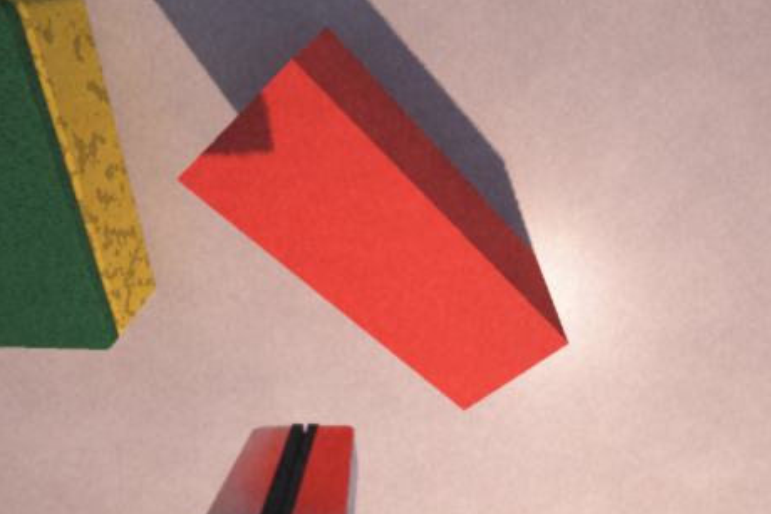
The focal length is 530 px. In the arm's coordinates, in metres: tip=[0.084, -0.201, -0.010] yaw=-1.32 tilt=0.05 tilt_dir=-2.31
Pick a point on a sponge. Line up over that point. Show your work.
Sponge: at (17, 174)
Spot straight below the gripper: (342, 289)
Gap right in the image ≈ -0.078 m
Gap up in the image ≈ 0.025 m
Image right, in the arm's axes = (cos(yaw), sin(yaw)) = (cos(-1.32), sin(-1.32)) = (0.248, -0.969)
Image up, in the arm's axes = (-sin(yaw), cos(yaw)) = (0.969, 0.248)
Move = gap right × image right + gap up × image up = -0.078 × (0.248, -0.969) + 0.025 × (0.969, 0.248) = (0.005, 0.082) m
Target = tip + move = (0.084, -0.201) + (0.005, 0.082) = (0.089, -0.119) m
Distance to move = √(0.005² + 0.082²) = 0.082 m
Lined up before moving (within 0.02 m)? 0.082 ≥ 0.02, so no
